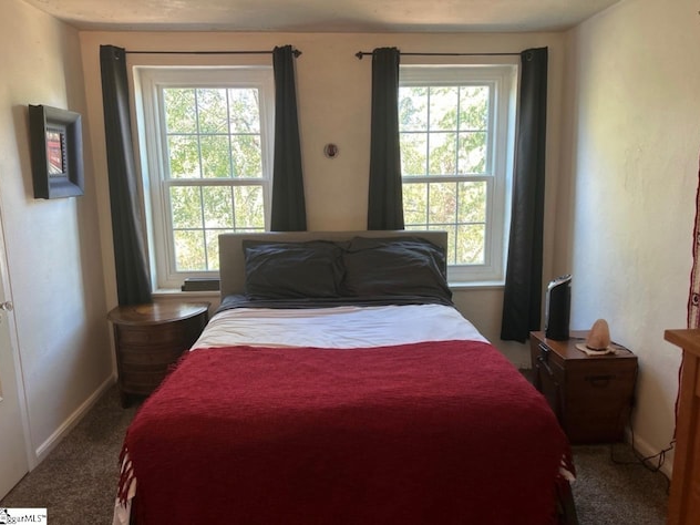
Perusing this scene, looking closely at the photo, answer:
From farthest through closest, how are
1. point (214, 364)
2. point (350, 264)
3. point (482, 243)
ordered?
point (482, 243) → point (350, 264) → point (214, 364)

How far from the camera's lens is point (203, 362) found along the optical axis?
2090 millimetres

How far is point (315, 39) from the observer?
10.8ft

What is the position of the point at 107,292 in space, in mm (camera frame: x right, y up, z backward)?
(-1713, -216, -3482)

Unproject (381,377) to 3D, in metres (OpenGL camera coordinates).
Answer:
(0.12, -0.45, -1.94)

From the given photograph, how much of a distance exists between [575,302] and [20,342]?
3249mm

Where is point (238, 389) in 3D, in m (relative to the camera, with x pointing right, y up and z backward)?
(-0.41, -0.47, -1.83)

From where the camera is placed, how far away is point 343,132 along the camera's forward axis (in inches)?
135

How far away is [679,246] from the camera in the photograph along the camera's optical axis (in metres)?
2.28

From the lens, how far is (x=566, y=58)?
3.32 meters

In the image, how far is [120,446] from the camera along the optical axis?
2705 millimetres

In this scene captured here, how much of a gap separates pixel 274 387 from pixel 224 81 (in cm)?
238

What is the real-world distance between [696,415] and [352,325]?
154 centimetres

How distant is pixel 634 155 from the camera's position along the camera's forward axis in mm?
2612

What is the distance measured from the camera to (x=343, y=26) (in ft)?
10.4

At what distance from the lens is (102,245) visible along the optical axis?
11.2 ft

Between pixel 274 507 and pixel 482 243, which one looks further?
pixel 482 243

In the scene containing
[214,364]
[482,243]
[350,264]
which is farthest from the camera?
[482,243]

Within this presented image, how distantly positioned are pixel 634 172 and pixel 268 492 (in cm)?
238

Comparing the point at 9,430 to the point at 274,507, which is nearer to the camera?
the point at 274,507

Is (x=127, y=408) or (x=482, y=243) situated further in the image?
(x=482, y=243)

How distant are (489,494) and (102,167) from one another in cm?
307

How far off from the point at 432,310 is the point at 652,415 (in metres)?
1.22
